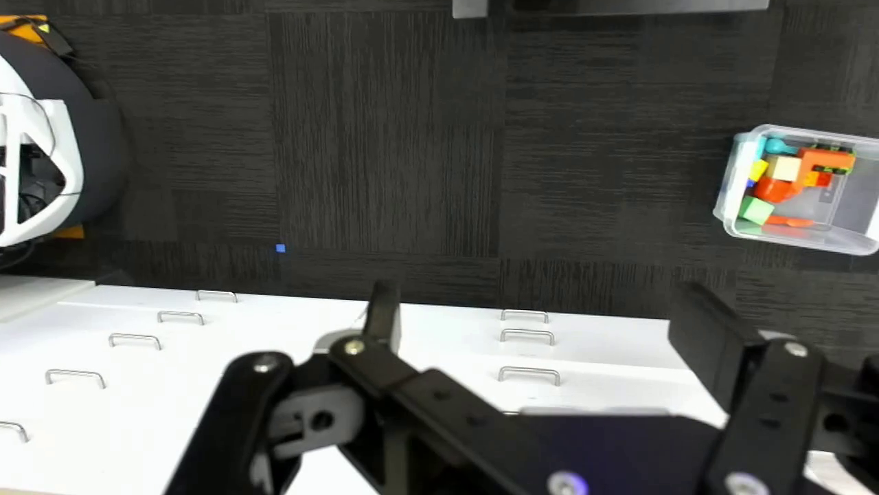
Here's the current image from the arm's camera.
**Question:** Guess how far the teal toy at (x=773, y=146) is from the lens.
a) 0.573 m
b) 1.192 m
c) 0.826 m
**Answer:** b)

